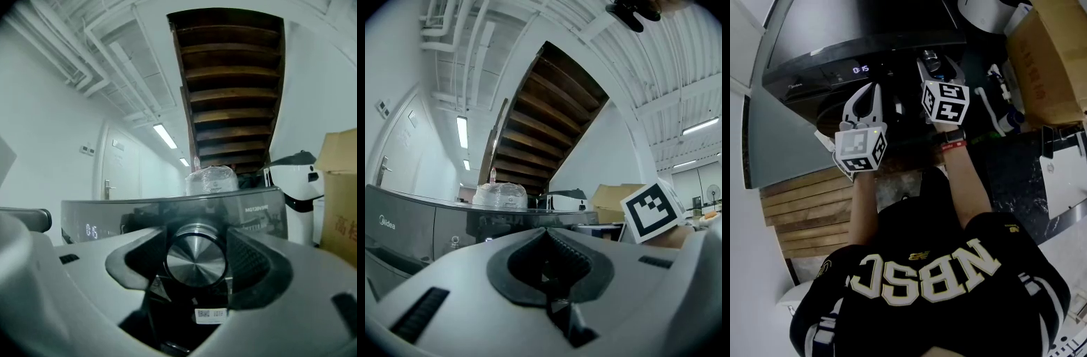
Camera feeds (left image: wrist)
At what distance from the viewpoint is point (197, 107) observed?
122.3cm

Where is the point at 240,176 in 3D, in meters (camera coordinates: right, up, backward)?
(0.969, 0.038, -1.540)

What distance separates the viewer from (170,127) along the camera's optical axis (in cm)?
252.5

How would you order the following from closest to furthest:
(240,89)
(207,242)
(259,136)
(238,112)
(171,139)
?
(207,242) < (240,89) < (238,112) < (259,136) < (171,139)

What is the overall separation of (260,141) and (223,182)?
1244 mm

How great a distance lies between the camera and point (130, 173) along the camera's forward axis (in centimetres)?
205.1

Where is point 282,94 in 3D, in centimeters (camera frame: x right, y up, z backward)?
(122.2, 104.9, -75.0)

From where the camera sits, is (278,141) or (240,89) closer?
(240,89)

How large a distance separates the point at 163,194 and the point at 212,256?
3272mm

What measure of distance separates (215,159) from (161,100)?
143.2 cm

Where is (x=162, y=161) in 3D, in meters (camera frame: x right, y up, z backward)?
(-0.504, 0.543, -3.491)

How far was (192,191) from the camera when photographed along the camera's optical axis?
39.82 inches

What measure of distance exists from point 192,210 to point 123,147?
2163mm

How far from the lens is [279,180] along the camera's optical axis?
691 mm

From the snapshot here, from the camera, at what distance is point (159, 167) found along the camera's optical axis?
328.2 cm

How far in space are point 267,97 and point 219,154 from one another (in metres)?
1.088

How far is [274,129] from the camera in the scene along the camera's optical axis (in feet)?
3.658

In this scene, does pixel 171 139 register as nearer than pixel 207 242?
No

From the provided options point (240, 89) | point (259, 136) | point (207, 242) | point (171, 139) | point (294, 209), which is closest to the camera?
point (207, 242)

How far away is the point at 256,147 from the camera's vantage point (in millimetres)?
1431

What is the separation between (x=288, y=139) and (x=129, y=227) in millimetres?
1757

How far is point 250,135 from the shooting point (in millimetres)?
1307
